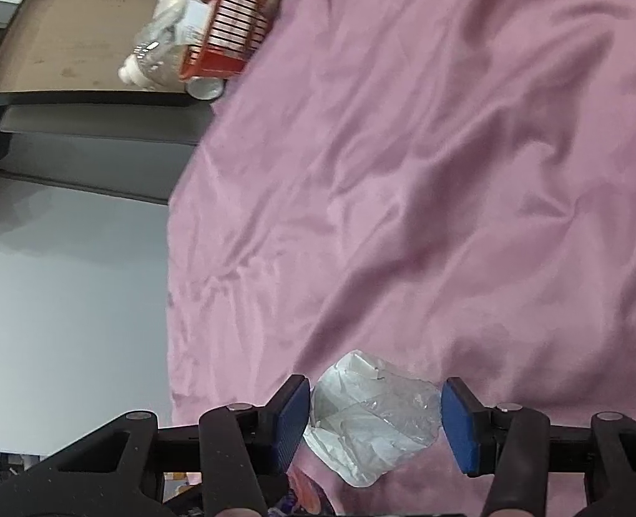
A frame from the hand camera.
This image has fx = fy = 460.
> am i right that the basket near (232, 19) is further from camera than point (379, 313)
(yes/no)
Yes.
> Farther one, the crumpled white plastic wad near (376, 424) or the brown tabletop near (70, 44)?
The brown tabletop sits farther back.
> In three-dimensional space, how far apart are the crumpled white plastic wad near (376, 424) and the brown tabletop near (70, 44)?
I get 87.1 centimeters.
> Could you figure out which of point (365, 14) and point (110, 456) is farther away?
It would be point (365, 14).
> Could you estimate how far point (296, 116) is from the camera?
Its depth is about 35.9 centimeters.
